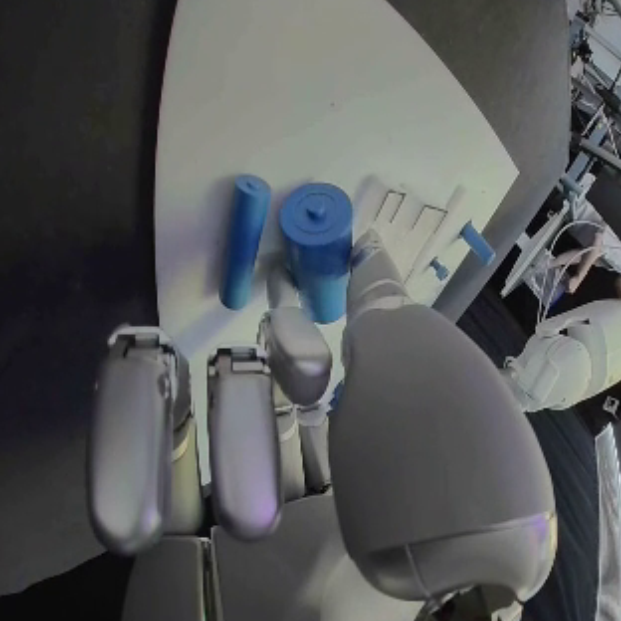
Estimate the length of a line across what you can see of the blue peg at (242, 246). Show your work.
Physical span ≈ 4.9 cm
Edges: (232, 309), (255, 178)
Span in pixels = sqrt((255 - 232)^2 + (309 - 178)^2) = 133 px
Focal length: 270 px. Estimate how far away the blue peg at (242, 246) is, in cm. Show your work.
Depth = focal length * physical span / span in pixels = 270 * 4.9 / 133 = 9.9 cm
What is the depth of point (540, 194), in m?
0.454
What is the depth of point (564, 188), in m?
1.048
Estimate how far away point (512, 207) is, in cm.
37.4
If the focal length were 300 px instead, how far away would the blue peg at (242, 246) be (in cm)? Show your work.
Depth = focal length * physical span / span in pixels = 300 * 4.9 / 133 = 11.1 cm
